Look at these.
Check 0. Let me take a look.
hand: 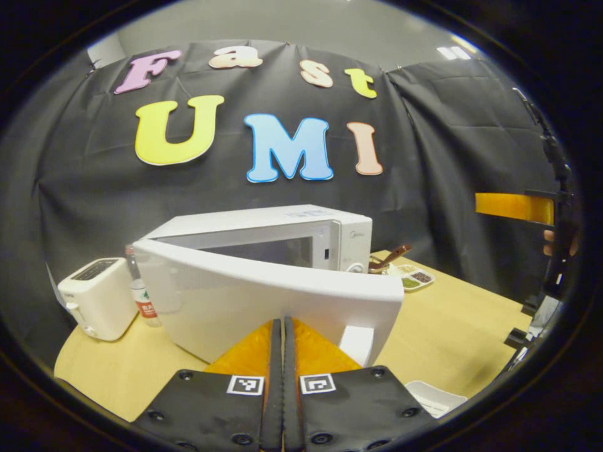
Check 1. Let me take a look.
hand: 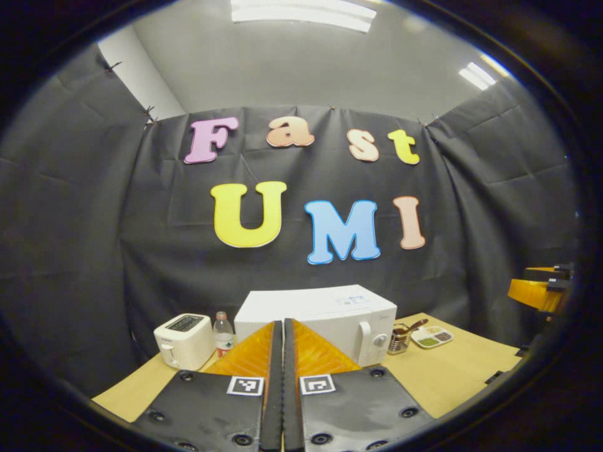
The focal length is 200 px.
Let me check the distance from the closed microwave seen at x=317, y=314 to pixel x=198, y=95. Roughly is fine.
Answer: 107 inches.
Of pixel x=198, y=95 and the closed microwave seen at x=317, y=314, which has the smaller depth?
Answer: The closed microwave seen at x=317, y=314.
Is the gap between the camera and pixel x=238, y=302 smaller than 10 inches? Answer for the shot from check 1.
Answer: No.
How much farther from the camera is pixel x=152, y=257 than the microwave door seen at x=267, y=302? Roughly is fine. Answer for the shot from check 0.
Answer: 2 inches.
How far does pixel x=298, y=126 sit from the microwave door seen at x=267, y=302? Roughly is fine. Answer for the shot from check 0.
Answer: 32 inches.
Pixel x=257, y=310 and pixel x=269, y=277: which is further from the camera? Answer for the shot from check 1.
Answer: Pixel x=269, y=277.
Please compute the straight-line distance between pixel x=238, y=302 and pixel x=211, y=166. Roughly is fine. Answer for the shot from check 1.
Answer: 30 inches.
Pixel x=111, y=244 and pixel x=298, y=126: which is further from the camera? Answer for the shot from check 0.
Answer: Pixel x=298, y=126.
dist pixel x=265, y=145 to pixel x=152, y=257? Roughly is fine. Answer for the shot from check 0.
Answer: 26 inches.
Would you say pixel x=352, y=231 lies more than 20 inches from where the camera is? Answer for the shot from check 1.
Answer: Yes.
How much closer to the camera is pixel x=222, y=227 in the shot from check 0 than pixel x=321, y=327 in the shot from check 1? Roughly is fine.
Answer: 5 inches.
